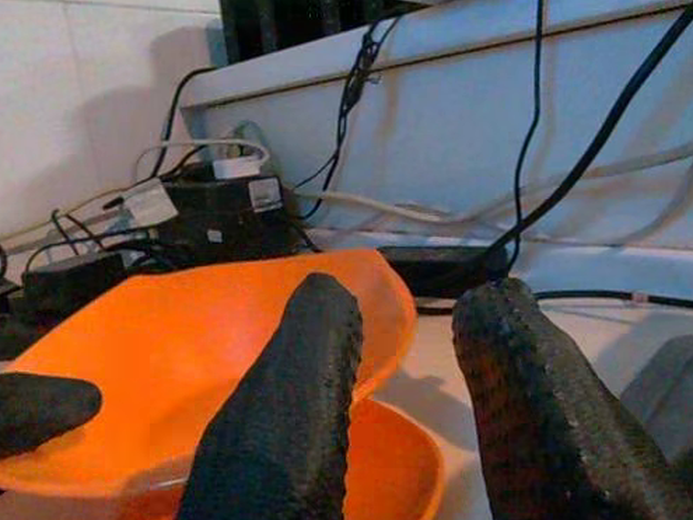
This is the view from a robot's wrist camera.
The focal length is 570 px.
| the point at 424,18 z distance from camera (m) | 0.47 |
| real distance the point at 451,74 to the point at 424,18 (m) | 0.05 |
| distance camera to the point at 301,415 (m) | 0.06 |
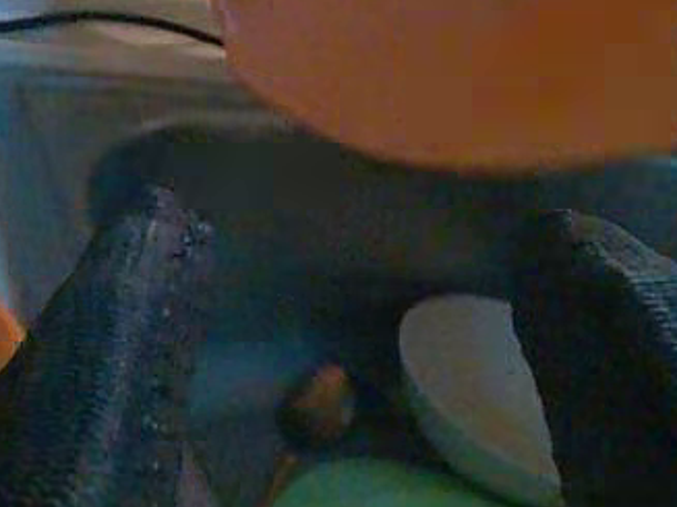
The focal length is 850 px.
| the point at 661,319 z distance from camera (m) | 0.07 |
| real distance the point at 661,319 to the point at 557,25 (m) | 0.24 |
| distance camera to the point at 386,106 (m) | 0.30 |
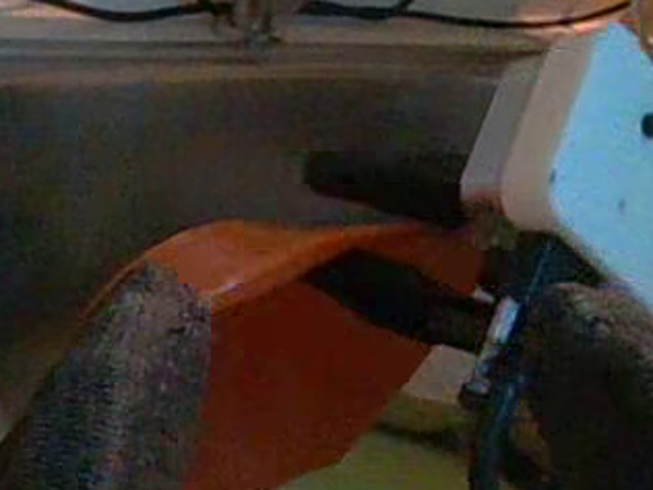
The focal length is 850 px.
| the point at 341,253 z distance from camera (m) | 0.24 |
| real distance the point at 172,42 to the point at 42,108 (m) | 0.11 |
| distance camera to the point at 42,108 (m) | 0.41 |
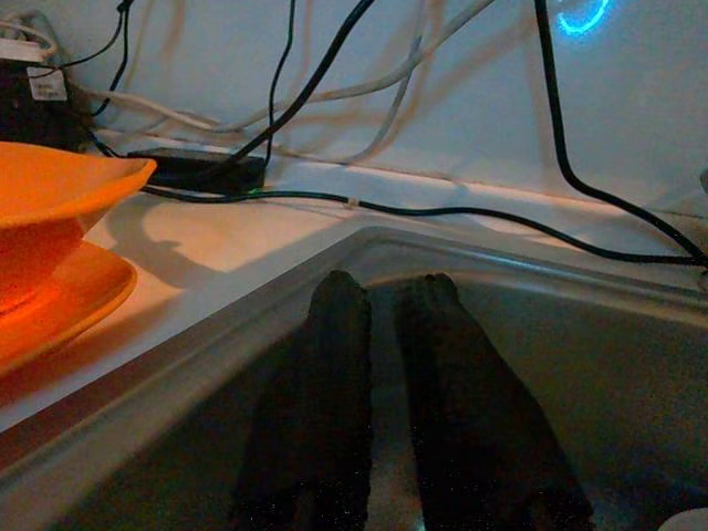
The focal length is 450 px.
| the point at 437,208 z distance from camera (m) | 0.40 |
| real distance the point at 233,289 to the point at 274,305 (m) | 0.03 |
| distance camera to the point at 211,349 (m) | 0.20 |
